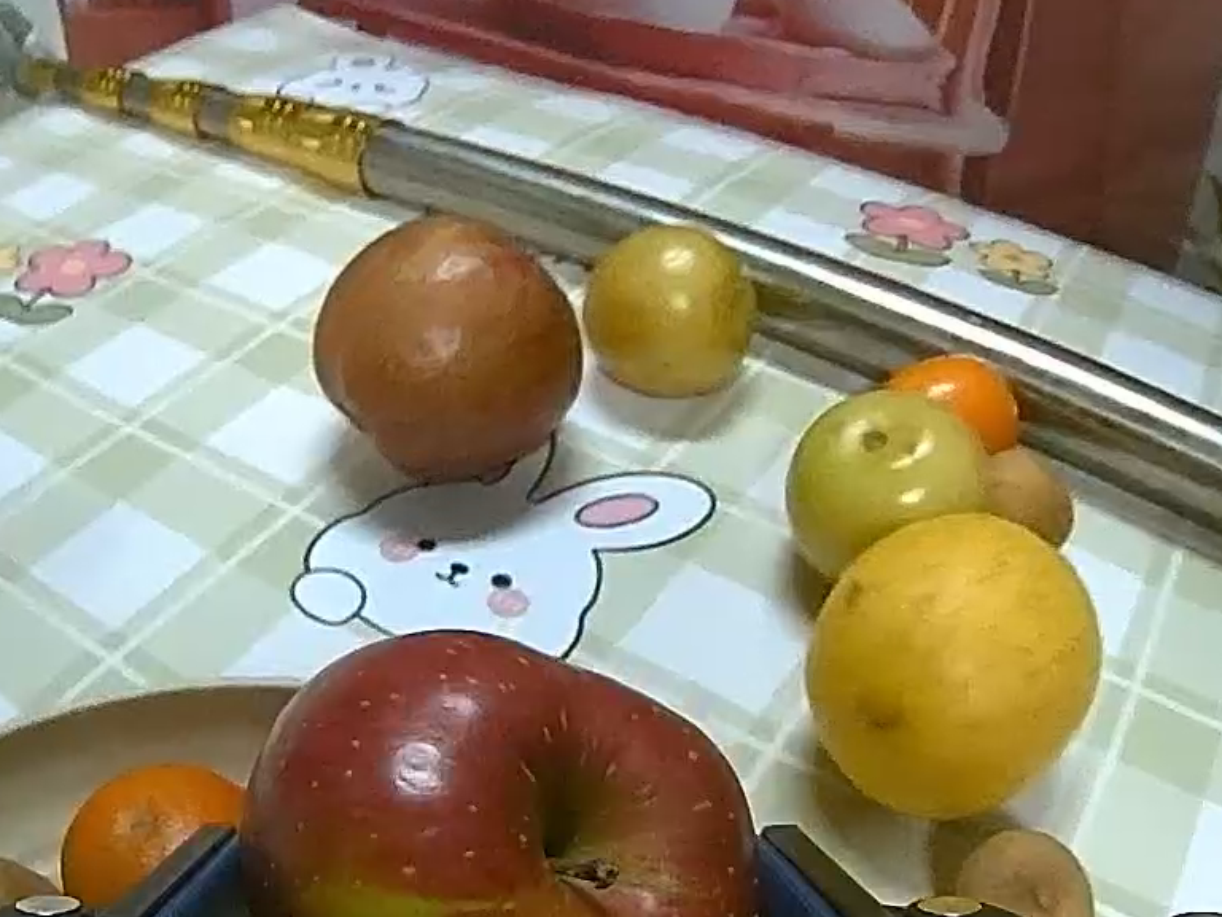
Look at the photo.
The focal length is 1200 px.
From which side of the photo should a sideways-moving cover start so that the green fruit seen at [887, 459] stays visible longer than the brown round fruit seen at [444, 330], right or left?
Answer:
left
In the camera image, which one lacks the other on its right side: the green fruit seen at [887, 459] or the red apple seen at [497, 862]?
Answer:
the green fruit
Adding atmospheric haze in post, where far objects fade toward gray, which of the green fruit seen at [887, 459] or the red apple seen at [497, 862] would fade more toward gray?
Answer:
the green fruit
In a top-to-bottom list of what's in the photo, would the red apple seen at [497, 862] be placed ahead of the brown round fruit seen at [444, 330]?
Answer:
no
